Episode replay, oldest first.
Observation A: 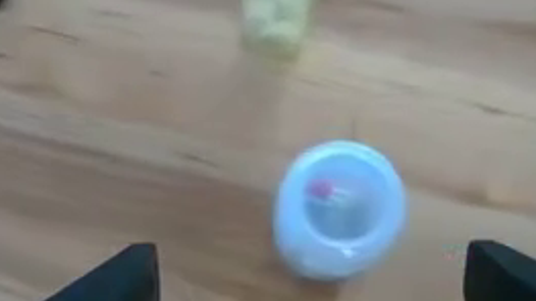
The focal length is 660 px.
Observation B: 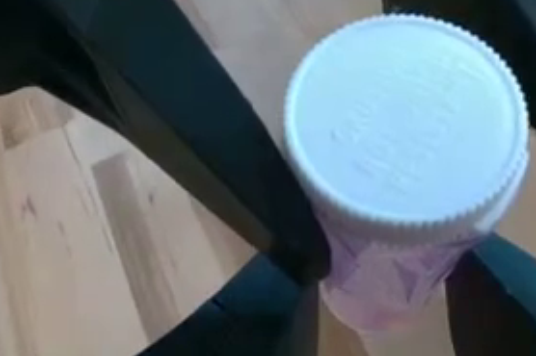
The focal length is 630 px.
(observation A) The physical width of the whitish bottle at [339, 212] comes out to 3.2 centimetres.
